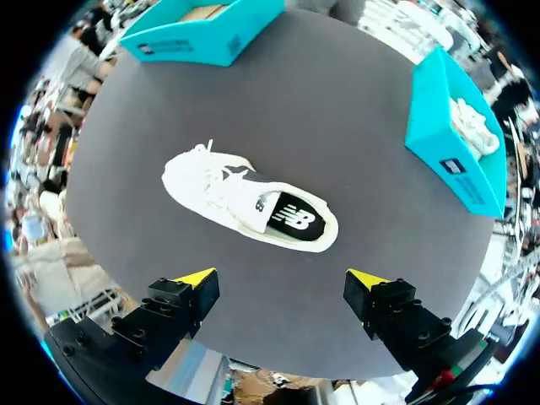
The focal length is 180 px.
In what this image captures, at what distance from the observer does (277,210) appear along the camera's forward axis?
0.874ft

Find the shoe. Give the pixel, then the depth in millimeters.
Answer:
(228, 196), 212 millimeters

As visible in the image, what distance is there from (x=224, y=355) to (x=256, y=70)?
0.681m

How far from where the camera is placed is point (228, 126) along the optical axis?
29.2cm

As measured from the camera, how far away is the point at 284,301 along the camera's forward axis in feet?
1.036

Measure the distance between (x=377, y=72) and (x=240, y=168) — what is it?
15.43 inches

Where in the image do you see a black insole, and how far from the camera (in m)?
(298, 219), 0.266 m

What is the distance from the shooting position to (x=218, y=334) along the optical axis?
0.322 metres

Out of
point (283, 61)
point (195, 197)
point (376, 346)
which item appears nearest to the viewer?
point (195, 197)

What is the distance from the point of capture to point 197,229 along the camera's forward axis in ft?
0.999

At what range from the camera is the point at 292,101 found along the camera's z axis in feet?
0.953

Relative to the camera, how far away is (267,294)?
0.314m

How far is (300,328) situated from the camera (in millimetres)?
321

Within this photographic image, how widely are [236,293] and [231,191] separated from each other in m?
0.216

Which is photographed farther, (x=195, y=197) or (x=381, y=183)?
(x=381, y=183)

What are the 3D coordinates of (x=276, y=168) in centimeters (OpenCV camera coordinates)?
(-1.0, -6.7, 29.9)

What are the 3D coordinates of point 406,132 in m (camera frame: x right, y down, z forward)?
(0.273, -0.165, 0.296)

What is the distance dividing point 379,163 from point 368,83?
0.187 meters

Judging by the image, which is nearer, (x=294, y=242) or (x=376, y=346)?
(x=294, y=242)
